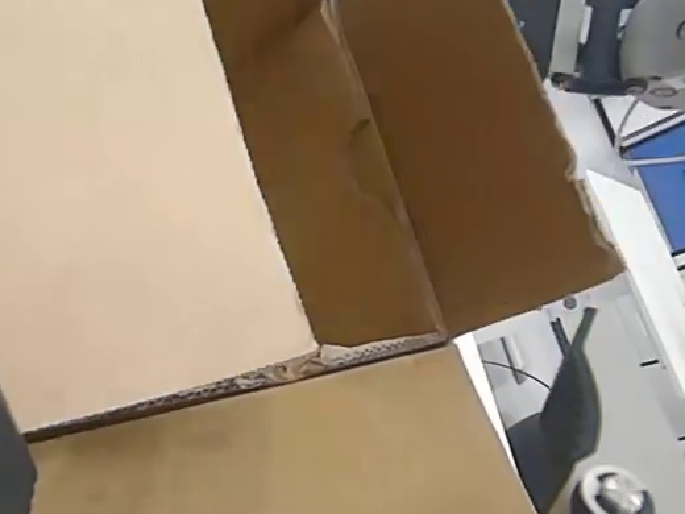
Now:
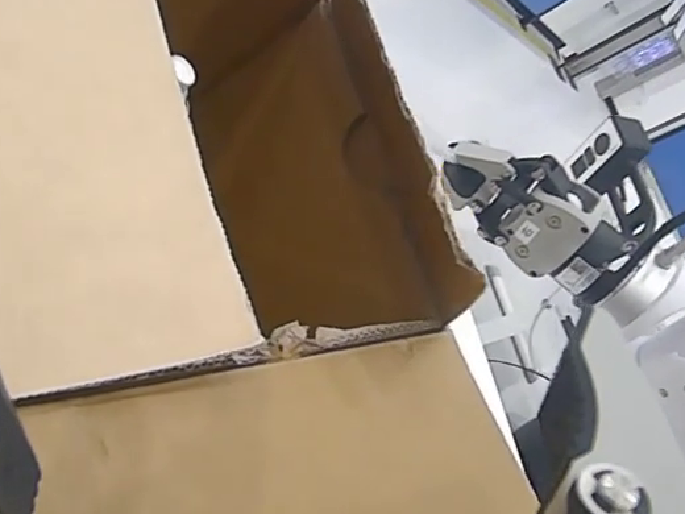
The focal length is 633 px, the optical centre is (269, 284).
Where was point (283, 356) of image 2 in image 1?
[288, 378]
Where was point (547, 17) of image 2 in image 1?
hidden
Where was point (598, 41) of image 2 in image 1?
hidden
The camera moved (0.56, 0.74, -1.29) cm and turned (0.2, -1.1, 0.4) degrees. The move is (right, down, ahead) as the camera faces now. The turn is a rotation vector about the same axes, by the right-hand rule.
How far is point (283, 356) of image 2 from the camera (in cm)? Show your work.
Same point in image 1: (288, 378)
Lens distortion: small
Without the rotation = (288, 378) rotated by (-0.2, 1.1, -0.4) degrees = (301, 380)
Parallax in y = 380 - 356 = 24 px
Pixels from centre = 380 - 284 = 96 px
Depth = (focal length * move down - pixels from centre * move ahead) / parallax = (633 * 0.74 - 96 * (-1.29)) / 24 = (468.42 - (-123.84)) / 24 = 592.26 / 24 = 24.7 cm
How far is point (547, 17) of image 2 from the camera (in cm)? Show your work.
Same point in image 1: hidden, so can't triangulate
Estimated depth ≈ 513.4 cm
